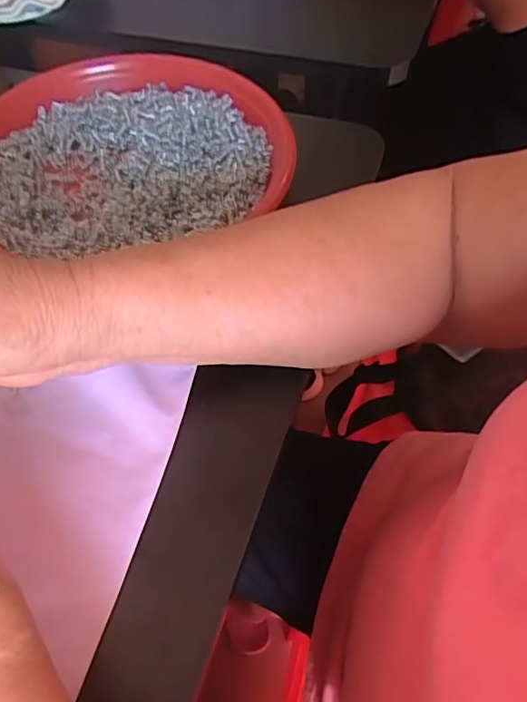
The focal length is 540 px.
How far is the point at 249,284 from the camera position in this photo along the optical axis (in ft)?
0.882

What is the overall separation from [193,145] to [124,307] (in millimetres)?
224

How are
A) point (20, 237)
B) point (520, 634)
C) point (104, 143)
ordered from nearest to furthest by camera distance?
point (520, 634)
point (20, 237)
point (104, 143)

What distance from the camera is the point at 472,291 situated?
0.307 meters

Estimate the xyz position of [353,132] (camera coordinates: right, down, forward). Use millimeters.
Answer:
(67, -162, 479)

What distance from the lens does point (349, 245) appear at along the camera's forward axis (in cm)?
28.5

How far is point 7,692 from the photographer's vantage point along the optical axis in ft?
0.503

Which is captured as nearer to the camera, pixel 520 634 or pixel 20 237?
pixel 520 634

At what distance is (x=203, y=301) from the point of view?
10.22 inches

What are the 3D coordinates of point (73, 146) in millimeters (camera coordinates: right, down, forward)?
(-149, -150, 448)

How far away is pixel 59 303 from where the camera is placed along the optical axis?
226mm

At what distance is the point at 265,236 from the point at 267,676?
785mm

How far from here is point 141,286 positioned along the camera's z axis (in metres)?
0.245

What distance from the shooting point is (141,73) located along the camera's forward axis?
480mm

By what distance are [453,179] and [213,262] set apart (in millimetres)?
143

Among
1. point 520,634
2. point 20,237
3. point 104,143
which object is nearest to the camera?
point 520,634

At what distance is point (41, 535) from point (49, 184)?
271mm

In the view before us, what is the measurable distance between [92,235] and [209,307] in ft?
0.522

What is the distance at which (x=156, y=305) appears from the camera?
0.248 meters

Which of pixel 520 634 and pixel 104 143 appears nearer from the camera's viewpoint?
pixel 520 634

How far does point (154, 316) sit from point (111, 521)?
0.105 metres

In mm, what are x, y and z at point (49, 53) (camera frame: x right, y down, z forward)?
(-234, -306, 643)
